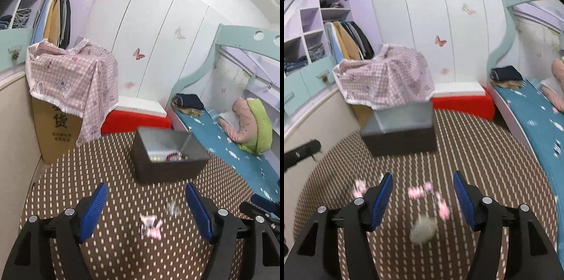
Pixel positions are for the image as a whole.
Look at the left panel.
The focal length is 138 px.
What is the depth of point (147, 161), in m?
0.219
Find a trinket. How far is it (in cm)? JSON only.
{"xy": [172, 208], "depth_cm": 22.6}
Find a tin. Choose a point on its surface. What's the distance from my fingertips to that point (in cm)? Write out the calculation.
Where the fingertips would meet: pixel (146, 185), depth ≈ 13.1 cm
Tin: pixel (169, 165), depth ≈ 23.3 cm
Forward = object depth - fingertip depth = 23.3 - 13.1 = 10.2 cm
Right of the fingertips ≈ 3.8 cm
Down from the fingertips ≈ -0.8 cm
Total distance = sqrt(forward^2 + right^2 + down^2) = sqrt(10.2^2 + 3.8^2 + (-0.8)^2) = 10.9 cm
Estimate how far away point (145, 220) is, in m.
0.196
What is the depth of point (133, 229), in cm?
18.5
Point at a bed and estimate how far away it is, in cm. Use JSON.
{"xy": [234, 156], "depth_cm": 107.2}
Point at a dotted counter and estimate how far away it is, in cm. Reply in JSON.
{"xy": [111, 160], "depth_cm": 28.0}
